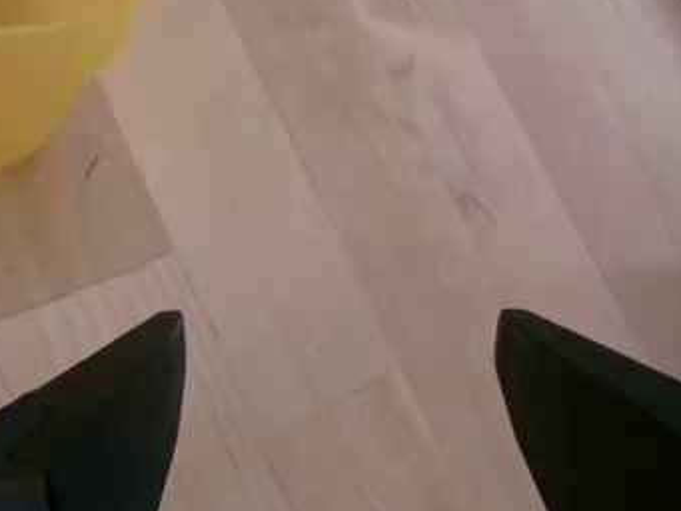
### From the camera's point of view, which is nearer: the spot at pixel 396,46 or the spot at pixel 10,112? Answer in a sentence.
Comparing the spot at pixel 396,46 and the spot at pixel 10,112, the smaller distance from the camera belongs to the spot at pixel 10,112.

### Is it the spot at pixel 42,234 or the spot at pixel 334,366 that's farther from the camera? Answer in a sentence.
Measured from the camera, the farther of the spot at pixel 42,234 and the spot at pixel 334,366 is the spot at pixel 334,366.

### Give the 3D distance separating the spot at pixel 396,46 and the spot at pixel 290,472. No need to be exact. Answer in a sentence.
Taking depth into account, the spot at pixel 396,46 and the spot at pixel 290,472 are 0.14 metres apart.

